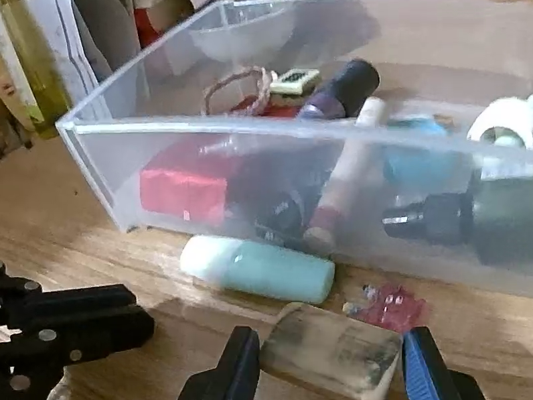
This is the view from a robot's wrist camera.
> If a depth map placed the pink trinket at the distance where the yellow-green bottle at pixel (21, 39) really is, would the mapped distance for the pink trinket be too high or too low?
Too high
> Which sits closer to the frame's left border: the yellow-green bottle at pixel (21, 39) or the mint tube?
The yellow-green bottle
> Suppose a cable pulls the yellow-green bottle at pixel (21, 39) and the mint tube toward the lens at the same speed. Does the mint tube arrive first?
Yes
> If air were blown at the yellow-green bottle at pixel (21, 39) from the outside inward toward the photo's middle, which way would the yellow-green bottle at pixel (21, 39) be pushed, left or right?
Right
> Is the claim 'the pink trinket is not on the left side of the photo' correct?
Yes
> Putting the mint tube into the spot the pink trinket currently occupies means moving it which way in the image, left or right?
Right
